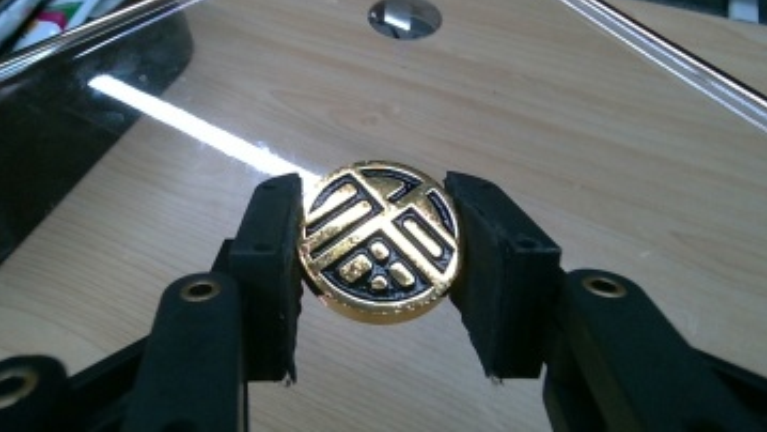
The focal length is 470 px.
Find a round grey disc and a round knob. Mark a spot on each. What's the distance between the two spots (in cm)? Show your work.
Round grey disc: pixel (404, 18), depth ≈ 31.7 cm
Round knob: pixel (379, 242), depth ≈ 8.6 cm
Offset in the image plane ≈ 12.6 cm
Depth offset = 31.7 - 8.6 = 23.1 cm
Total distance = sqrt(offset in the image plane^2 + depth offset^2) = sqrt(12.6^2 + 23.1^2) = 26.3 cm
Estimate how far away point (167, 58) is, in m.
0.277
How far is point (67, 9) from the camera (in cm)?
24.9
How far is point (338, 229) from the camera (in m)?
0.088
